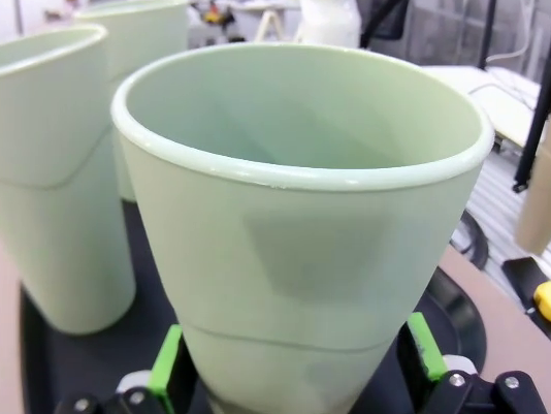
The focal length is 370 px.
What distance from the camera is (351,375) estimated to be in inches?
3.56

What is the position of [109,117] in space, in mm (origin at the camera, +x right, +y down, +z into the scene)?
(-74, -40, 154)

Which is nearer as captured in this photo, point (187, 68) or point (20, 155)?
point (187, 68)

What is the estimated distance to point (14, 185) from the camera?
0.405ft

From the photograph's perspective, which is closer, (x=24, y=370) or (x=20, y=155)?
(x=20, y=155)

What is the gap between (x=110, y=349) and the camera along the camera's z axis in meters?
0.191

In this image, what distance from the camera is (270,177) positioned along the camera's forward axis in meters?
0.050

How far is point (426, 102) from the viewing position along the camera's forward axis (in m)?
0.092

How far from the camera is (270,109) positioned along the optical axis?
4.40 inches

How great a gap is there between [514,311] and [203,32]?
6.367 feet

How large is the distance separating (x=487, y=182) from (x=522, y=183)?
0.165 metres

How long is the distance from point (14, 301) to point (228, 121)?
0.700 feet

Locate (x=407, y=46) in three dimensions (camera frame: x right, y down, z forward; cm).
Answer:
(116.3, -139.9, 296.5)

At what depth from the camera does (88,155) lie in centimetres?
14.4

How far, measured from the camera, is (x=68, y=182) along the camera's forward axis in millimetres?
140

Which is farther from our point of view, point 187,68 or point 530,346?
point 530,346

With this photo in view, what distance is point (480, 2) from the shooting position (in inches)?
97.49

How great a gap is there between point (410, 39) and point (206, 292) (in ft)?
11.343

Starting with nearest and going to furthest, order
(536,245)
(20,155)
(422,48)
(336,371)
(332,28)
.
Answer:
(336,371) → (20,155) → (536,245) → (332,28) → (422,48)

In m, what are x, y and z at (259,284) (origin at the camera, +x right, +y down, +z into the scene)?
(-0.003, 0.013, 0.063)

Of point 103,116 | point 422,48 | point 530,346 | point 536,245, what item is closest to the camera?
point 103,116

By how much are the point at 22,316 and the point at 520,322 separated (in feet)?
1.058

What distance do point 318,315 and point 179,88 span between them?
0.066 metres
